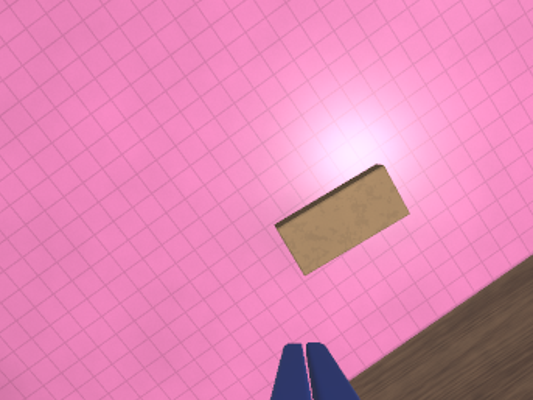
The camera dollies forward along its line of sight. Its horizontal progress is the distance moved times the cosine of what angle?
About 82 degrees
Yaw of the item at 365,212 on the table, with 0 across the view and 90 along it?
About 31 degrees
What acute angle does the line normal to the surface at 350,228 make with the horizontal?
About 90 degrees
